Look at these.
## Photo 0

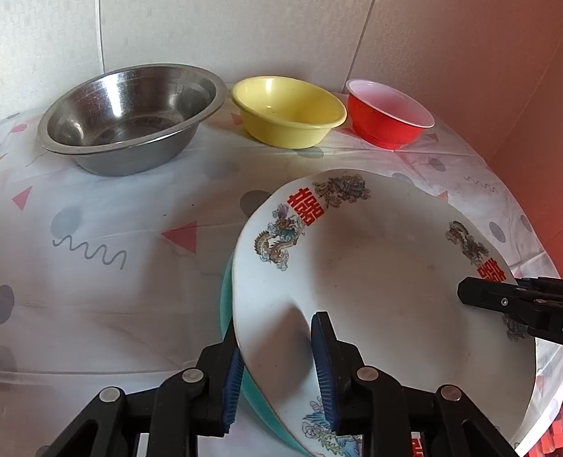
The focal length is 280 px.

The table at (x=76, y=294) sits 14 centimeters from the camera.
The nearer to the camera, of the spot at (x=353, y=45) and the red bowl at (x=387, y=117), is the red bowl at (x=387, y=117).
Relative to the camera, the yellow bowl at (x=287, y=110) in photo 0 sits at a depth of 31 centimeters.
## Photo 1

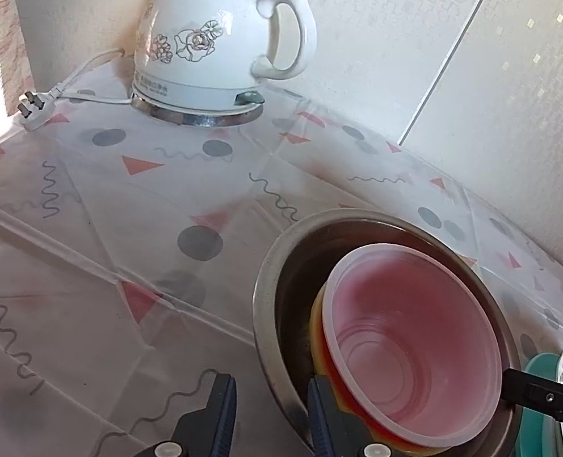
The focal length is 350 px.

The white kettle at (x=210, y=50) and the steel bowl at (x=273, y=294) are 24 centimeters apart.
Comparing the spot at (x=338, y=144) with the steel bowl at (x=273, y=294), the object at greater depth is the spot at (x=338, y=144).
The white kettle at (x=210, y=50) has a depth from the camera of 28 centimeters.
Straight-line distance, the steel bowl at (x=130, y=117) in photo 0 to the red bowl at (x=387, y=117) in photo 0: 27 centimeters.
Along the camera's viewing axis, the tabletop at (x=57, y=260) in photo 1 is 18 centimeters out.
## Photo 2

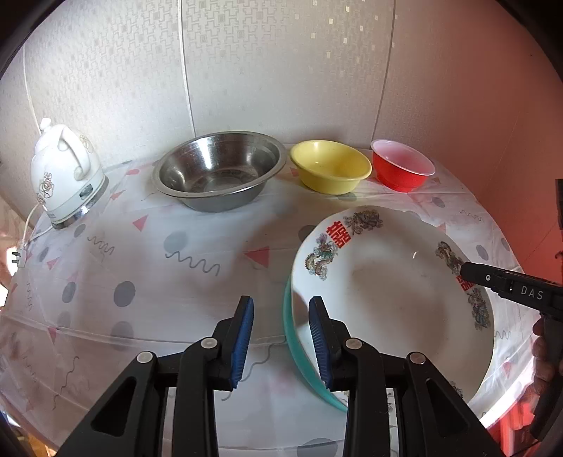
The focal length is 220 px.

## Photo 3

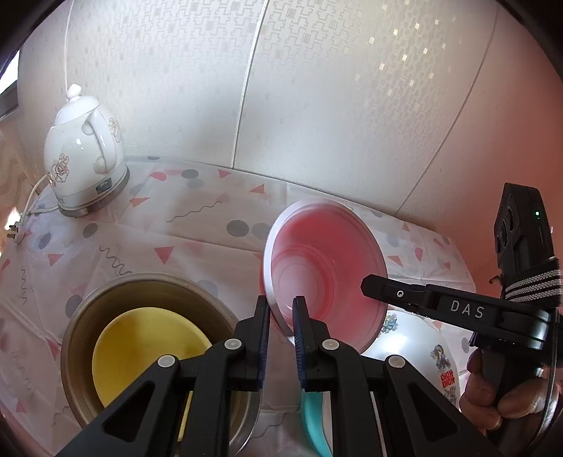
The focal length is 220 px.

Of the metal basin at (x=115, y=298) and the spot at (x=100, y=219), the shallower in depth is the metal basin at (x=115, y=298).
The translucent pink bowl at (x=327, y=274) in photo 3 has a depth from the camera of 19 centimeters.
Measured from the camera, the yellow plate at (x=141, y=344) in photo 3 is 15 centimeters away.
